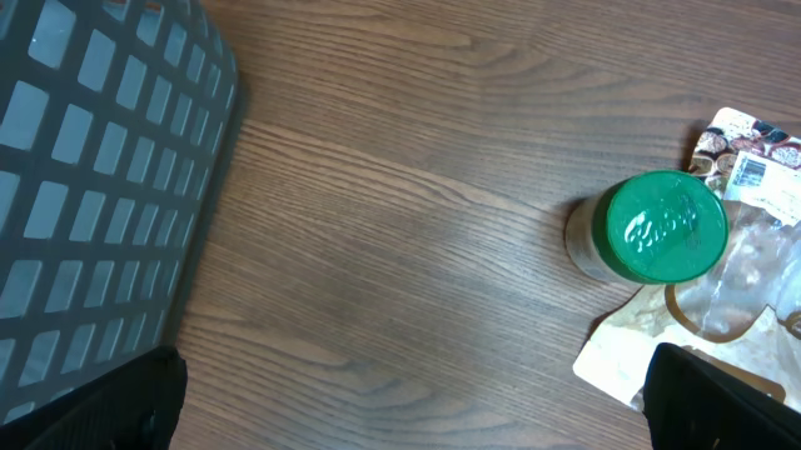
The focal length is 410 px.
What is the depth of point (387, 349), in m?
0.318
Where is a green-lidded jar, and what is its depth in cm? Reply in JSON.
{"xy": [646, 233], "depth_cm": 22.7}
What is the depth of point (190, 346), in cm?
33.6
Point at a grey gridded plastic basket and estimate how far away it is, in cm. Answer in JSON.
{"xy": [120, 95], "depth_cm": 20.1}
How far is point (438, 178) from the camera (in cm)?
33.0
